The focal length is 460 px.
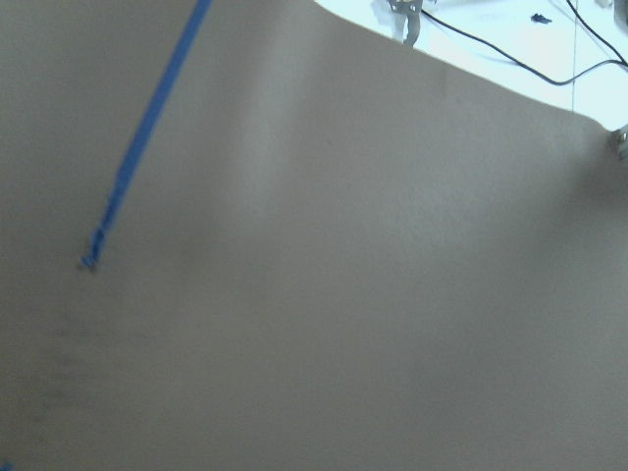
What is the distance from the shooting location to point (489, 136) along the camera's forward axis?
41.1 centimetres

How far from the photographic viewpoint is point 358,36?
1.386ft

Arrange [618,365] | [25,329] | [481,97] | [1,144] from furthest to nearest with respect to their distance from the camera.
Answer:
1. [481,97]
2. [618,365]
3. [1,144]
4. [25,329]

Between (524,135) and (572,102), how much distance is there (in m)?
0.285

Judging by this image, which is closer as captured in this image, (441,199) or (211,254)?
(211,254)

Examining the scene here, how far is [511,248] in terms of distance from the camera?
14.78 inches

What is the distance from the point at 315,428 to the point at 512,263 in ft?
0.671

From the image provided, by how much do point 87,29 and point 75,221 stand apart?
0.165 m

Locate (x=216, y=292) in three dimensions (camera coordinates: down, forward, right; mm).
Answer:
(38, 313, -67)

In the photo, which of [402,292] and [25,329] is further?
[402,292]

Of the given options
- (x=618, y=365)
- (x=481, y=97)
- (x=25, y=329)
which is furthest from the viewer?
(x=481, y=97)

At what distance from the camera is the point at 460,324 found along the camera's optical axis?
1.123 feet

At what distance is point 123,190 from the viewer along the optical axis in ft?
1.066

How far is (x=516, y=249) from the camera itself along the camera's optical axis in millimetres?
376

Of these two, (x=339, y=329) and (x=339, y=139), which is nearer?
(x=339, y=329)

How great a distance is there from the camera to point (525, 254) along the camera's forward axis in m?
0.376

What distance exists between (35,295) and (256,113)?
0.675 feet

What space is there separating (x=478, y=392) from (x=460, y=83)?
0.903 ft

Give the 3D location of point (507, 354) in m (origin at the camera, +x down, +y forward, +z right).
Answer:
(0.087, 0.342, 0.145)

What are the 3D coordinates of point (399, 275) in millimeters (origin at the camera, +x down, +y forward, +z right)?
(28, 347, 65)

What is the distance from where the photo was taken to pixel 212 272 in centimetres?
31.8

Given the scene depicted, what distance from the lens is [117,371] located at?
0.932 ft

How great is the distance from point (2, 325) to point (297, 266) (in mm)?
190
